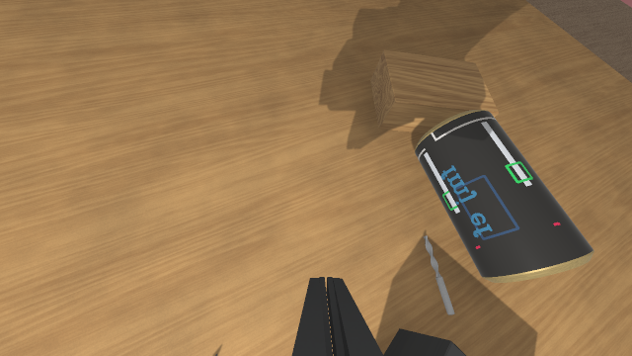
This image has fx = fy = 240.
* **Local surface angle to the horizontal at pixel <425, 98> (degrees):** 0 deg
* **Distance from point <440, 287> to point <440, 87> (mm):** 181mm
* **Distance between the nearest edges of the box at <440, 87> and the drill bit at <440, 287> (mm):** 111mm
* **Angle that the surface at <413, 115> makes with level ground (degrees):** 90 deg
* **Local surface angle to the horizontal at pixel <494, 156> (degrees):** 21 deg
